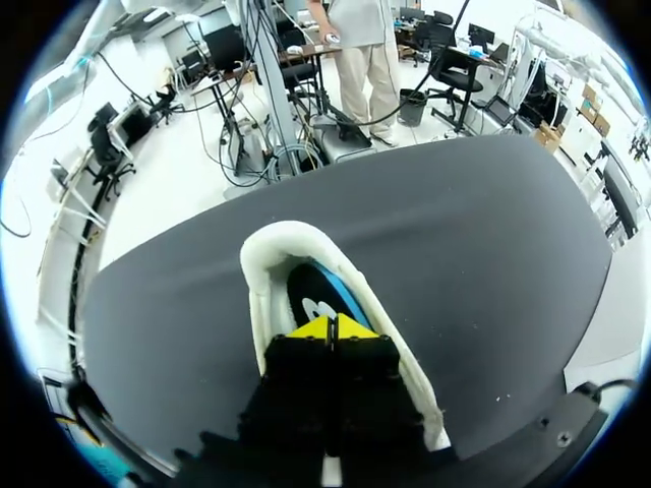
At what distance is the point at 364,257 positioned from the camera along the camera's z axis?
0.698ft

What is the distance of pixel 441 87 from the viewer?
1.866 m

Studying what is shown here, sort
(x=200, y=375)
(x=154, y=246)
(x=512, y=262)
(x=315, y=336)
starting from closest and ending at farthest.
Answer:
(x=315, y=336), (x=200, y=375), (x=512, y=262), (x=154, y=246)

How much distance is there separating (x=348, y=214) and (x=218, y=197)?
54.77 inches

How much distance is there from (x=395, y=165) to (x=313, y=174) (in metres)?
0.113

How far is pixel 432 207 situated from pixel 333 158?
78.5cm

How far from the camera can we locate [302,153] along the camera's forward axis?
40.55 inches

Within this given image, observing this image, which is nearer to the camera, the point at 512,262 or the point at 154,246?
the point at 512,262

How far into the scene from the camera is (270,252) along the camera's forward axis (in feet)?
0.388

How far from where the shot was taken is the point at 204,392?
15.1 cm

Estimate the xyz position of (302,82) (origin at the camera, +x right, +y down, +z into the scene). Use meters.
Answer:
(-0.245, -1.403, 1.532)

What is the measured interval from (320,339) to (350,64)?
1318 millimetres

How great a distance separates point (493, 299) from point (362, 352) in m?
0.192

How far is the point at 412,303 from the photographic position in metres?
0.184

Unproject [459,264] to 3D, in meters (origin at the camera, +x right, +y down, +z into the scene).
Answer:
(0.137, 0.027, 0.197)

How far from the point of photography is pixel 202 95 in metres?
2.819

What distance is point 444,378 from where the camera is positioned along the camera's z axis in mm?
144

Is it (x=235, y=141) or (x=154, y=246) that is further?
(x=235, y=141)

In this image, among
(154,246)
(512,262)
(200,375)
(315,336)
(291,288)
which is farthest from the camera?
(154,246)

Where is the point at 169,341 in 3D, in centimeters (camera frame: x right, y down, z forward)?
(-19.1, 12.1, 18.0)

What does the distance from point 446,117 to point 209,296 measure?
6.860ft

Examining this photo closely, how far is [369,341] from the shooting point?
0.077 metres
